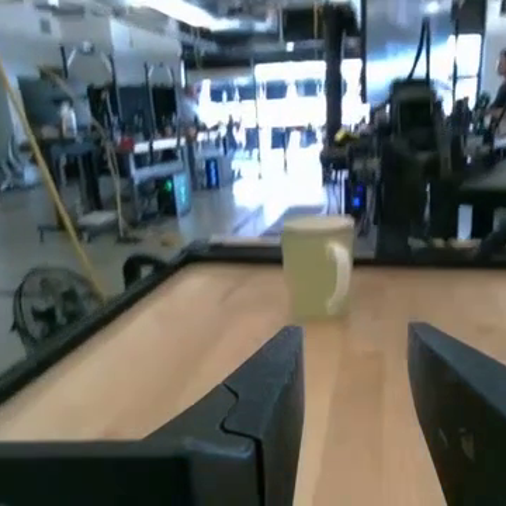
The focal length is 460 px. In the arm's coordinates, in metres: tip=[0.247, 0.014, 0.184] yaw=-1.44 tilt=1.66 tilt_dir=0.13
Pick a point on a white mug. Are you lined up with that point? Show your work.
White mug: at (316, 236)
Where the gripper would land if lowered straight down: below the image
Gap right in the image ~ -0.004 m
Gap up in the image ~ 0.421 m
Image right, in the arm's axes = (cos(yaw), sin(yaw)) = (cos(-1.44), sin(-1.44)) = (0.130, -0.991)
Image up, in the arm's axes = (-sin(yaw), cos(yaw)) = (0.991, 0.130)
Move = gap right * image right + gap up * image up = -0.004 * (0.130, -0.991) + 0.421 * (0.991, 0.130) = (0.417, 0.059) m
Target = tip + move = (0.247, 0.014) + (0.417, 0.059) = (0.664, 0.073) m
Distance to move = sqrt(0.417**2 + 0.059**2) = 0.421 m
Lined up (within 0.02 m)? 0.421 >= 0.02, so no
